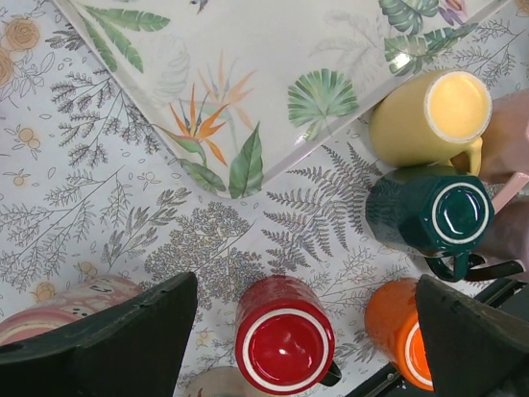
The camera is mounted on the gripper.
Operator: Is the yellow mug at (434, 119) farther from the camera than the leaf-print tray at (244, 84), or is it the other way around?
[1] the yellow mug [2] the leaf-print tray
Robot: [2]
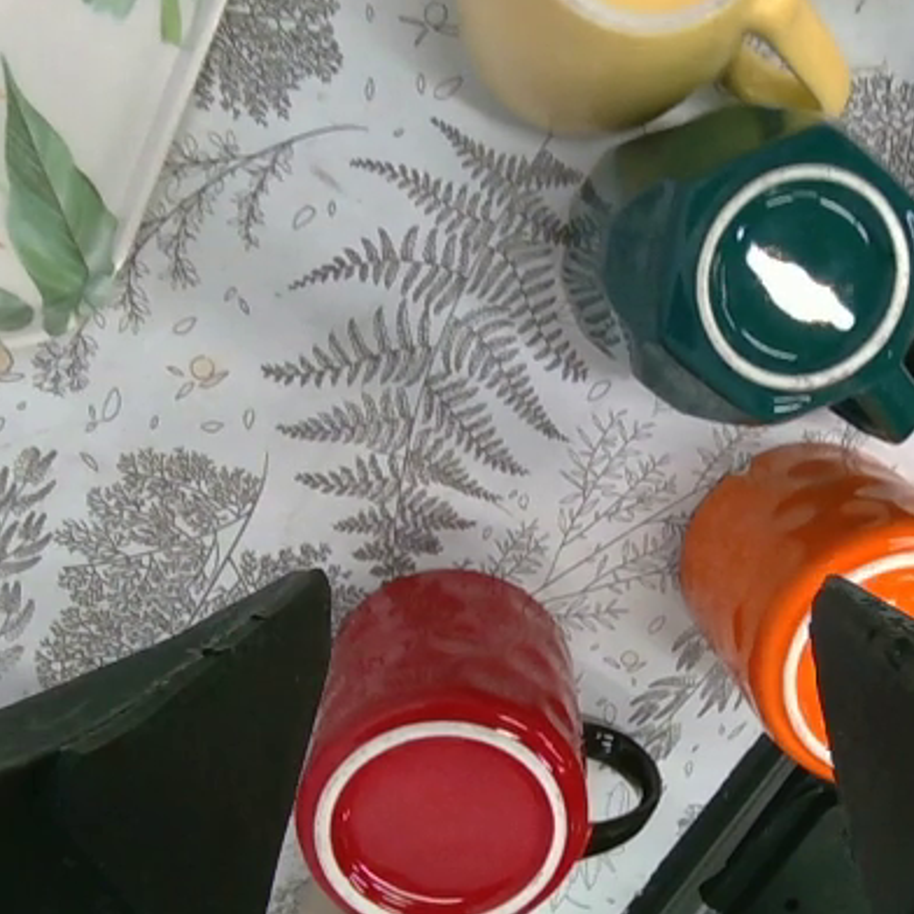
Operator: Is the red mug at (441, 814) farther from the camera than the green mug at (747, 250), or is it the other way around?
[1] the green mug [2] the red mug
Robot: [2]
